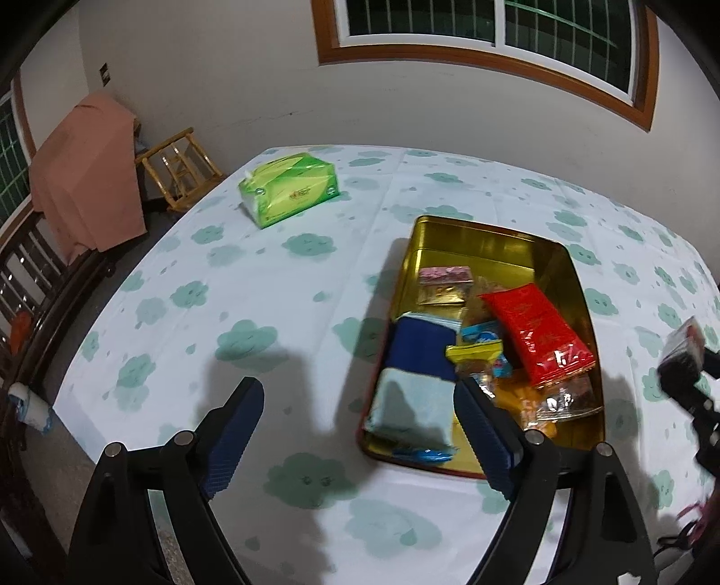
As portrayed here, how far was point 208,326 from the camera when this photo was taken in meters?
0.269

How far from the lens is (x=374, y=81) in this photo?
88.9 centimetres

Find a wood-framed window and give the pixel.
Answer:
(490, 27)

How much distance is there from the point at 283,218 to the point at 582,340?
0.392 meters

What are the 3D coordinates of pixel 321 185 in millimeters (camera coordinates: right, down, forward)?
(-54, -177, 377)

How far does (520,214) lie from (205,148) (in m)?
1.751

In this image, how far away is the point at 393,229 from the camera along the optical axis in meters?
0.344

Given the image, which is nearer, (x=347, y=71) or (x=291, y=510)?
(x=291, y=510)

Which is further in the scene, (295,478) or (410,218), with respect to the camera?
(410,218)

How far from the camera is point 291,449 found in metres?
0.189

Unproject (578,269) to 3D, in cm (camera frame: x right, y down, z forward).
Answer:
(29.2, -4.8, 28.2)

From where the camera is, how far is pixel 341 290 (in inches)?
11.25

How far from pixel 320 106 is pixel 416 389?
51.83 inches

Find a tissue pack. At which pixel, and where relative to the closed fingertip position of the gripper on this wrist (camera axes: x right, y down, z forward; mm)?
(290, 189), offset (-96, -198, 228)

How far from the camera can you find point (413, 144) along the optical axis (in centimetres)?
106.6

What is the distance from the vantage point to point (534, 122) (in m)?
0.792

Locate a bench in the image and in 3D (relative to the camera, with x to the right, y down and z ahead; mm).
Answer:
[279,288], at (-87, -19, 295)

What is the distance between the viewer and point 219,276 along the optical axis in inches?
12.50

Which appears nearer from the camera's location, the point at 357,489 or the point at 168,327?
the point at 357,489

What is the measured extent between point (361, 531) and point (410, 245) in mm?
240
